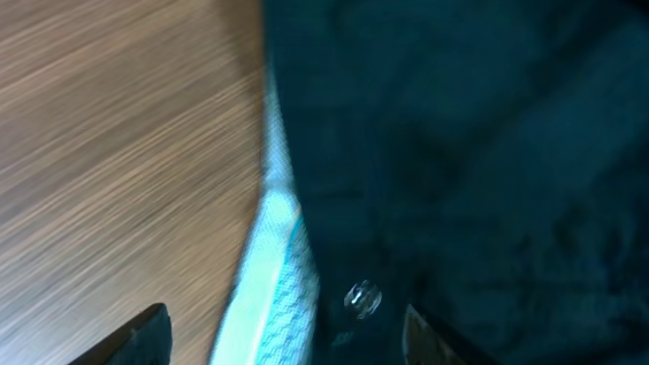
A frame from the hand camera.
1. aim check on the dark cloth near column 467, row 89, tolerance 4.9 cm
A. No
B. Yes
A. No
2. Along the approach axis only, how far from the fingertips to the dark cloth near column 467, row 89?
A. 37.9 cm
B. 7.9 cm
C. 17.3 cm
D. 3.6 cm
C. 17.3 cm
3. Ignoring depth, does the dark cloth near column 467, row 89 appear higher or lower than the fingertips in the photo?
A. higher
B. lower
A. higher
